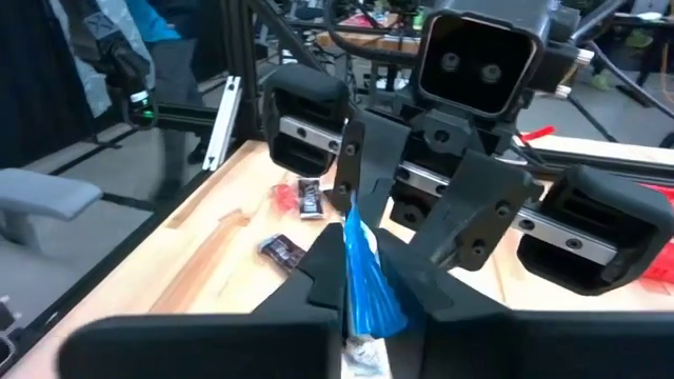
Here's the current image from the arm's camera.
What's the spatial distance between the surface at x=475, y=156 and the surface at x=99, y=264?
around 35.8 cm

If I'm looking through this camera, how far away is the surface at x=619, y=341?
around 3.6 cm

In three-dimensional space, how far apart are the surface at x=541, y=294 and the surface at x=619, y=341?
around 34.5 cm

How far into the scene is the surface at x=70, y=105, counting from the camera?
around 233.7 cm

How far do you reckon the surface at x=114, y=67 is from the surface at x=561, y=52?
around 66.8 cm

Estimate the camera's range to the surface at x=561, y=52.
around 13.8 cm

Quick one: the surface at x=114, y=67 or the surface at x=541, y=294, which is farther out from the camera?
the surface at x=114, y=67

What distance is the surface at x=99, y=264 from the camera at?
around 33.2 cm

